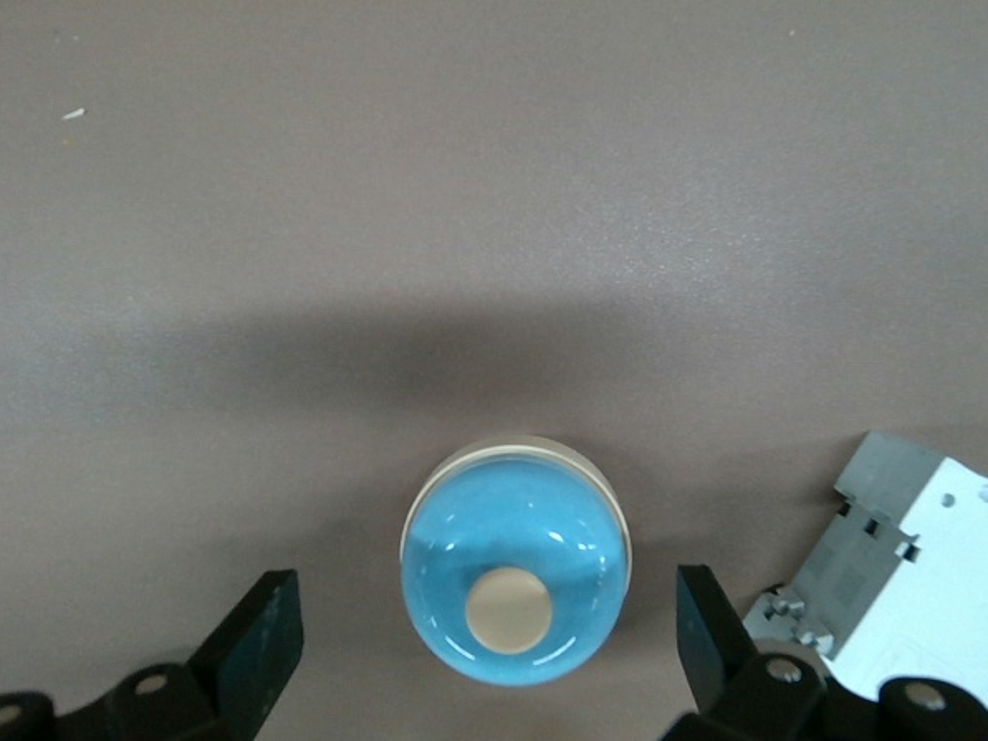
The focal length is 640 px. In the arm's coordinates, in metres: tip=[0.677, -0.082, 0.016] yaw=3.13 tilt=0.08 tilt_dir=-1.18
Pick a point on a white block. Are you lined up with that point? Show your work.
White block: at (932, 551)
Spot straight below the gripper: (487, 579)
Gap right in the image ≈ 0.105 m
Gap up in the image ≈ 0.011 m
Image right, in the arm's axes = (cos(yaw), sin(yaw)) = (cos(3.13), sin(3.13)) = (-1.000, 0.012)
Image up, in the arm's axes = (-sin(yaw), cos(yaw)) = (-0.012, -1.000)
Move = gap right · image right + gap up · image up = 0.105 · (-1.000, 0.012) + 0.011 · (-0.012, -1.000) = (-0.105, -0.010) m
Goal = tip + move = (0.677, -0.082) + (-0.105, -0.010) = (0.572, -0.092) m
Distance to move = √((-0.105)² + (-0.010)²) = 0.105 m
Lined up (within 0.02 m)? 0.105 ≥ 0.02, so no
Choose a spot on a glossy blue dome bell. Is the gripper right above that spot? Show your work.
Glossy blue dome bell: at (515, 589)
Spot straight below the gripper: (487, 579)
Gap right in the image ≈ 0.008 m
Gap up in the image ≈ 0.005 m
Image right, in the arm's axes = (cos(yaw), sin(yaw)) = (cos(3.13), sin(3.13)) = (-1.000, 0.012)
Image up, in the arm's axes = (-sin(yaw), cos(yaw)) = (-0.012, -1.000)
Move = gap right · image right + gap up · image up = 0.008 · (-1.000, 0.012) + 0.005 · (-0.012, -1.000) = (-0.008, -0.005) m
Goal = tip + move = (0.677, -0.082) + (-0.008, -0.005) = (0.669, -0.087) m
Distance to move = √((-0.008)² + (-0.005)²) = 0.009 m
Lined up (within 0.02 m)? 0.009 < 0.02, so yes
